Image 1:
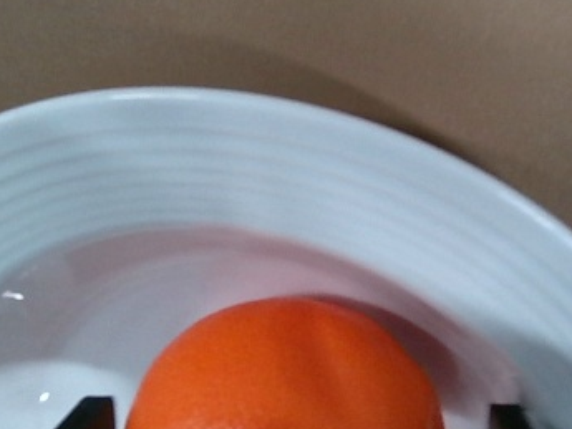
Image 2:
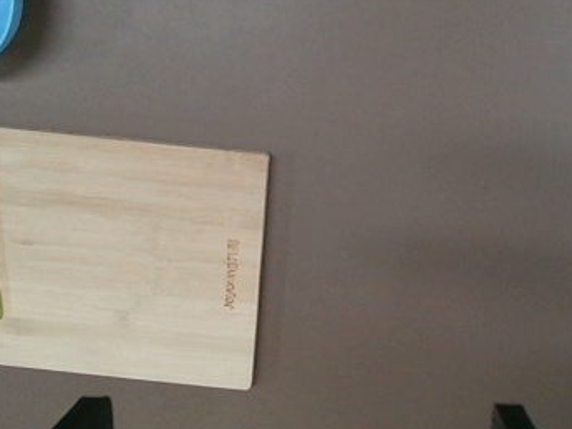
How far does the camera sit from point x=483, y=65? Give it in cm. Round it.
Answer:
57 centimetres.
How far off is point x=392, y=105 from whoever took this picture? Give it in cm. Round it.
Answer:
58 centimetres.
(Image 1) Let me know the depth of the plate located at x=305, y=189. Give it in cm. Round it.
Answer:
12 centimetres.
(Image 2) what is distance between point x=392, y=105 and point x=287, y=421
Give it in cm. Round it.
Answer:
34 centimetres.
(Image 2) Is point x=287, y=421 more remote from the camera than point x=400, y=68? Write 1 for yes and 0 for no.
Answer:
1
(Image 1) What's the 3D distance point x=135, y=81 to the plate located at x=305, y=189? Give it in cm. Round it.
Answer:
5 centimetres.
